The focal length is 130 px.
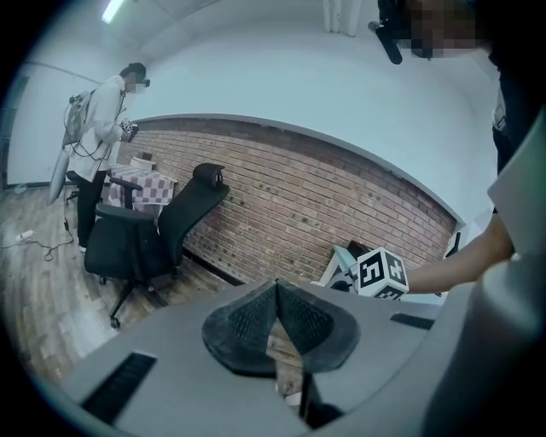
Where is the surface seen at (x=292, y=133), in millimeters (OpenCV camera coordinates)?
(144, -640, 877)

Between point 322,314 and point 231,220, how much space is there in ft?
3.555

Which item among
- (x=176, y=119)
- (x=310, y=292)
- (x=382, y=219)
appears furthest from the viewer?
(x=176, y=119)

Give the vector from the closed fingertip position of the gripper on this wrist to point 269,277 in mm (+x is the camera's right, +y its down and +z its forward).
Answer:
(-44, 475, 954)

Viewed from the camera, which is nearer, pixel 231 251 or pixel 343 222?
pixel 343 222

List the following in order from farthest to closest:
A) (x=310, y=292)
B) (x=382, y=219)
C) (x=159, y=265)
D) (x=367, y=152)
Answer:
(x=382, y=219) > (x=367, y=152) > (x=159, y=265) > (x=310, y=292)

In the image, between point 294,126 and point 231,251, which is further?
point 231,251

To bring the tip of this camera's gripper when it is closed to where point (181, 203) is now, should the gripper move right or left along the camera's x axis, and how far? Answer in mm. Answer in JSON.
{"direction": "left", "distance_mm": 665}

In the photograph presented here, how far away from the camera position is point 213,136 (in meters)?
1.016

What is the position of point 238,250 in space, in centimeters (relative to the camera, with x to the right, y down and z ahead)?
(-30.6, 29.1, 109.1)

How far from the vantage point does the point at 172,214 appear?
30.10 inches

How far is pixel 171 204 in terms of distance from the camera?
0.836 meters

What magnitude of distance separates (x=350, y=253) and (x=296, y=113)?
1032mm

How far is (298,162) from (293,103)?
1.404 feet

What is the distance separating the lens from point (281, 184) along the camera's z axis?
946mm

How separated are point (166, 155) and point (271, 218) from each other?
4.740 feet

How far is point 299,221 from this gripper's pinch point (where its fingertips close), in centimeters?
86.1

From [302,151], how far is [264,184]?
37.8 centimetres

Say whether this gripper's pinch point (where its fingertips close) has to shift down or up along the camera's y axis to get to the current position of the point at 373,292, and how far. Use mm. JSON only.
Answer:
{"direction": "down", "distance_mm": 69}

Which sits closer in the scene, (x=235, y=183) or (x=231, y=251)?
(x=235, y=183)

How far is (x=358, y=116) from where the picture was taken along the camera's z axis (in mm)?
637

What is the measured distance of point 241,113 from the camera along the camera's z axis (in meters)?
0.801

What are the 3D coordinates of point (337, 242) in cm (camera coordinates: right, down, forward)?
(48.4, 19.2, 90.7)

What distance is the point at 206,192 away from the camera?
31.32 inches

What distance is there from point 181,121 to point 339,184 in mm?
1770

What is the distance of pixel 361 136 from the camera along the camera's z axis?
25.85 inches

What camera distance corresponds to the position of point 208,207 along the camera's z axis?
27.78 inches
